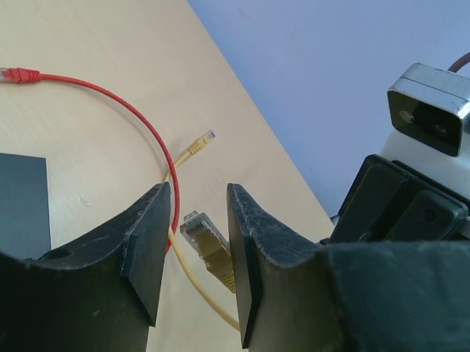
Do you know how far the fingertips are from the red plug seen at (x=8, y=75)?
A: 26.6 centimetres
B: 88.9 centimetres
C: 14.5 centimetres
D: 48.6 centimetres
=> A
